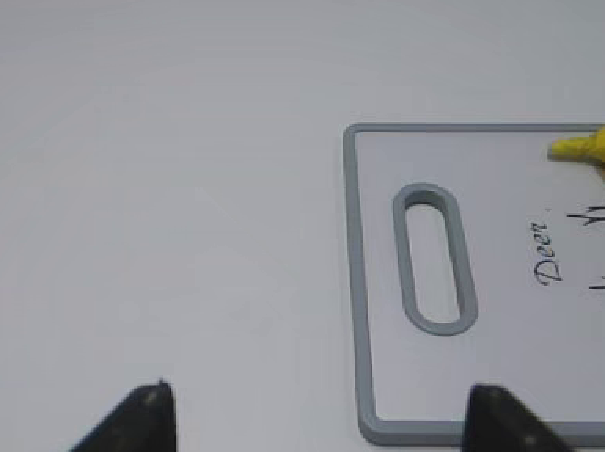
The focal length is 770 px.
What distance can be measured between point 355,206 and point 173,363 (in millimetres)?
147

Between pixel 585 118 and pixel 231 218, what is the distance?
250 mm

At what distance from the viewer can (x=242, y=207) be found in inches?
18.61

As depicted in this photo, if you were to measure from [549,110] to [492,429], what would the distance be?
46.2 cm

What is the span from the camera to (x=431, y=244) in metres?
0.449

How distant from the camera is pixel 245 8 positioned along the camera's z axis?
62.2cm

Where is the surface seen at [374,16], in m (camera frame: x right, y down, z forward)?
(0.057, -0.165, 0.611)

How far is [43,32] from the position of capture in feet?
1.985

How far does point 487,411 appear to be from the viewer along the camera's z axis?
106 mm

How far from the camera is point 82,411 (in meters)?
0.381

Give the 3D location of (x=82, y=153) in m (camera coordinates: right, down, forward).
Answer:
(-0.145, -0.048, 0.509)

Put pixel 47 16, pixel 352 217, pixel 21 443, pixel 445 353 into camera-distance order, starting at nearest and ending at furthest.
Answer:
pixel 21 443
pixel 445 353
pixel 352 217
pixel 47 16

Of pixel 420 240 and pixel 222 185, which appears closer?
pixel 420 240

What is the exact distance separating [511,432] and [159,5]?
1.917ft

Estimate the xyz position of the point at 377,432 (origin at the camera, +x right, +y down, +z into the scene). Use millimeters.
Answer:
(36, 98, 365)

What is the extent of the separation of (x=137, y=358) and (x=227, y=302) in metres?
0.057

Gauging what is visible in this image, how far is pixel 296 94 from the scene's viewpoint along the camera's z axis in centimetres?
54.6

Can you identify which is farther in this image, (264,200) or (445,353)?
(264,200)

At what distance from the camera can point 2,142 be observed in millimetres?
517

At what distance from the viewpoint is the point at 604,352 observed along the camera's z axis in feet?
1.296

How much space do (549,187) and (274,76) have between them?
21.1 centimetres

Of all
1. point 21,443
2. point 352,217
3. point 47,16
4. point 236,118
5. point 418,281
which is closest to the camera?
point 21,443
